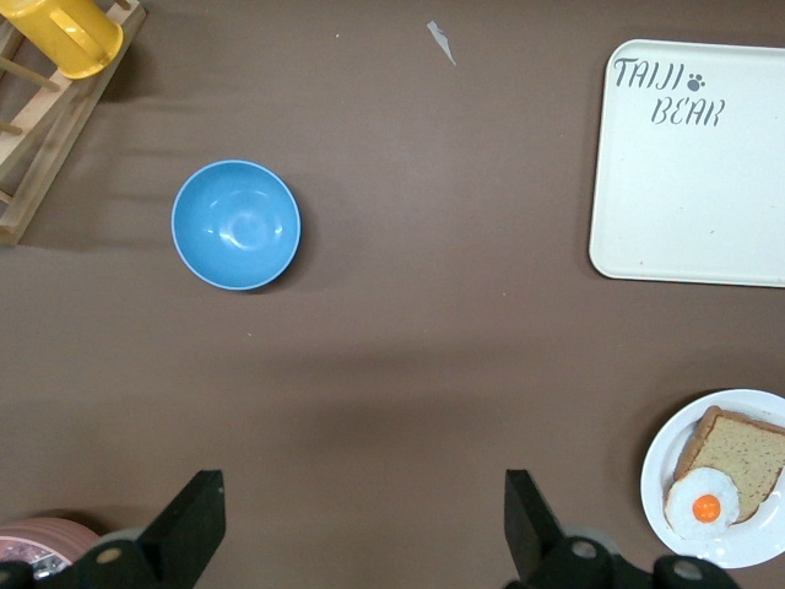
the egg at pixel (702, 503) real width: 8 cm
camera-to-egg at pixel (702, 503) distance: 55 cm
